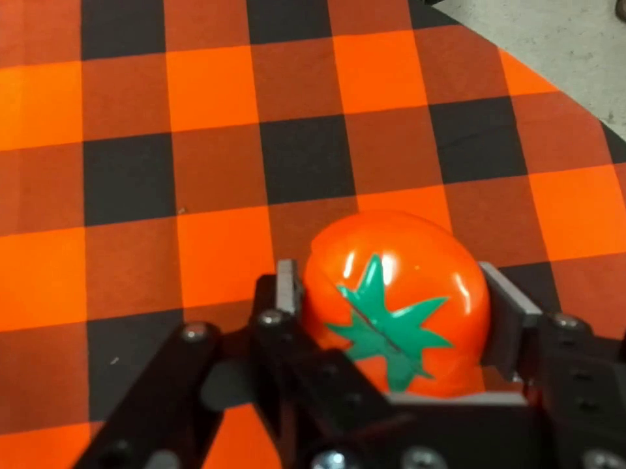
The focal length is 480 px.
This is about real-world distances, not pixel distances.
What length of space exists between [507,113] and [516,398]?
0.165 metres

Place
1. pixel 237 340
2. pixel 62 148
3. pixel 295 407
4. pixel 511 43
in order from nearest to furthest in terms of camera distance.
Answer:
pixel 295 407 < pixel 237 340 < pixel 62 148 < pixel 511 43

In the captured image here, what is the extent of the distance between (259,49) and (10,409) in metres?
0.191

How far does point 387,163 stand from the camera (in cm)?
22.1

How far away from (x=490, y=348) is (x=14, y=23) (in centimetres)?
25.2

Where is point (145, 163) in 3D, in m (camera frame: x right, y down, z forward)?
(-0.076, -0.032, 0.214)

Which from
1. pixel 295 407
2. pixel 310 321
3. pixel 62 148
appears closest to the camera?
pixel 295 407

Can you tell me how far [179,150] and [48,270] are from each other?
7.7 centimetres

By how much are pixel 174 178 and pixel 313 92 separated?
0.076 m

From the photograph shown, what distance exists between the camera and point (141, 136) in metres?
0.216

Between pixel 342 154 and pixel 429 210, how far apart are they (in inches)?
1.85

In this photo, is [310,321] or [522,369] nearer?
[522,369]

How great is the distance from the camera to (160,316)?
200 millimetres

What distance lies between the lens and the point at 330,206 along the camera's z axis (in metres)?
0.215

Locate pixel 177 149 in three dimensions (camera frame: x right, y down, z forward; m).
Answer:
(-0.062, -0.039, 0.216)

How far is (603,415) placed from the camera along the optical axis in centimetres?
8.7

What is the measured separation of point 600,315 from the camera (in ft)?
0.696

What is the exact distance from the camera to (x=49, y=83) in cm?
21.9

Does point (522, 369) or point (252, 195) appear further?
point (252, 195)

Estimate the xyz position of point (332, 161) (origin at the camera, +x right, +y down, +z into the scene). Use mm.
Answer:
(9, -33, 219)

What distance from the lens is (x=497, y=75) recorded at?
0.769ft

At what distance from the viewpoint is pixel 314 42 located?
0.232m

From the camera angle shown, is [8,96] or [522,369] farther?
[8,96]
